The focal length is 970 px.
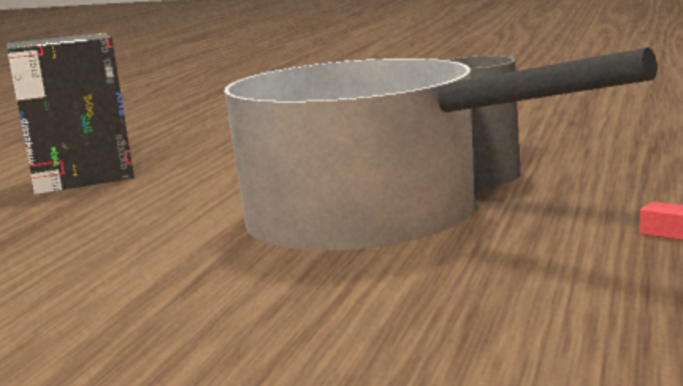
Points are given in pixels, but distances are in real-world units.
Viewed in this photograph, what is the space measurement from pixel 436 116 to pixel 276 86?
0.642 ft

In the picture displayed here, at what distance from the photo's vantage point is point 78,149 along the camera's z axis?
99.8cm

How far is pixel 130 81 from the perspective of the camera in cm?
171.2

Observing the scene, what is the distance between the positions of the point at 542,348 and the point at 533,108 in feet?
2.25

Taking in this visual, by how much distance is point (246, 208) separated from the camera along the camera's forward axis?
31.19 inches

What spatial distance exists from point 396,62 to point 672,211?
30.2 cm

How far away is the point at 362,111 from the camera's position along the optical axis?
706 millimetres

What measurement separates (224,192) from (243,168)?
0.541 feet

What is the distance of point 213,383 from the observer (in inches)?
21.35

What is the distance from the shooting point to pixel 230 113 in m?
0.77

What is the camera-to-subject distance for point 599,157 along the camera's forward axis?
0.93 m

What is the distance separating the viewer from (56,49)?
3.181 ft

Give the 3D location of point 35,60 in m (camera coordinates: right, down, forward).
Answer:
(-0.293, -0.127, 0.966)

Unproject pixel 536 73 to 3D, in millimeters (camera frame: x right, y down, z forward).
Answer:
(135, -83, 668)

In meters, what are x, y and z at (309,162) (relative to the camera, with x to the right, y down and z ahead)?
(-0.023, -0.023, 0.723)

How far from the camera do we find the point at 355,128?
71.0 cm

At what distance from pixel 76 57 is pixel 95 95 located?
41 millimetres
